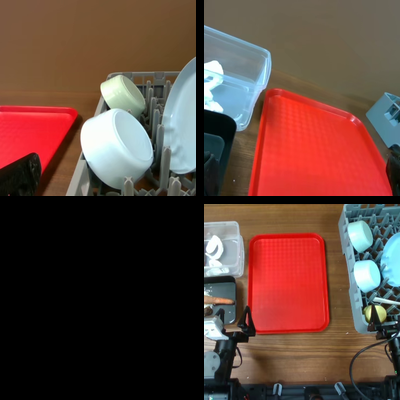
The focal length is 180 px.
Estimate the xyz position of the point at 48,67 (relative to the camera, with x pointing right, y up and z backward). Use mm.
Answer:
(-174, 108, -664)

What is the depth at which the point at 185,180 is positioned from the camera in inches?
10.47

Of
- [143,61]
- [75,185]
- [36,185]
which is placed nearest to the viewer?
[36,185]

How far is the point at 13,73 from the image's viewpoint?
708 millimetres

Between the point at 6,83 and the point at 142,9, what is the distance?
57.0cm

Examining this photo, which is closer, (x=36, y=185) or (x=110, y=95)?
(x=36, y=185)

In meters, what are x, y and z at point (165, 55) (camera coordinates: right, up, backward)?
(0.219, 0.136, -0.543)

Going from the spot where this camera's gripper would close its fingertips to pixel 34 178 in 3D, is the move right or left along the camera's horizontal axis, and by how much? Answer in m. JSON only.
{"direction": "left", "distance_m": 0.046}

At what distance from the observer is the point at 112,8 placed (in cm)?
52.6

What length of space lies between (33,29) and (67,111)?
30.5 cm

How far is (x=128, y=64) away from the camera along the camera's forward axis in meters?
0.586

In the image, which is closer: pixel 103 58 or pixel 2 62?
pixel 103 58

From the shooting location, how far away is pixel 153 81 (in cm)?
51.4

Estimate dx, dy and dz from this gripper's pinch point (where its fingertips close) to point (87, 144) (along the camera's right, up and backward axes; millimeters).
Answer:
(-27, -26, -141)

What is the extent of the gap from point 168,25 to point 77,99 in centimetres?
37.8

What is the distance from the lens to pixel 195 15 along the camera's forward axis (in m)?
0.475

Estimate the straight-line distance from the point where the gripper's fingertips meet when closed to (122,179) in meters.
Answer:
0.146

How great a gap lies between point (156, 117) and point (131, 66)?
29.7 cm

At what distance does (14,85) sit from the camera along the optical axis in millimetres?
731

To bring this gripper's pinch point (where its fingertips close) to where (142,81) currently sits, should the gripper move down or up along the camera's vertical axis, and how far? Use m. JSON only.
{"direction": "up", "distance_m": 0.083}

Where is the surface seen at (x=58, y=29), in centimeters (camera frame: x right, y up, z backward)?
(-12.5, 22.3, -59.5)

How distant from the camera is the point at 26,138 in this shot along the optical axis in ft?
1.467

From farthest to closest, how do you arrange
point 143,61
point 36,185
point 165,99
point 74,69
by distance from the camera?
point 74,69
point 143,61
point 165,99
point 36,185

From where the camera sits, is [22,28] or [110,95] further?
[22,28]

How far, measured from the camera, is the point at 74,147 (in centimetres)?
39.9

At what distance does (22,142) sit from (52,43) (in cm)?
34.2

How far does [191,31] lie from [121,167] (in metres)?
0.473
